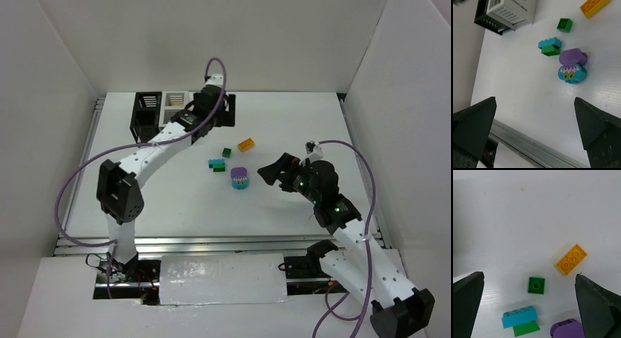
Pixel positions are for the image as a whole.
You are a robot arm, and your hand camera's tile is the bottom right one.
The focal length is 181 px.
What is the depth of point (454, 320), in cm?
9.9
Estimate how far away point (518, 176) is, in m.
0.402
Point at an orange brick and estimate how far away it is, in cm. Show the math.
Location: (571, 259)
Edge pixels: (559, 271), (582, 248)
Span in pixels = sqrt((582 - 559)^2 + (271 - 248)^2) = 33 px
True span ≈ 6.7 cm
Distance from the camera = focal length * true span / span in pixels = 181 * 6.7 / 33 = 36.7 cm
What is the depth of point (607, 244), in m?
0.399
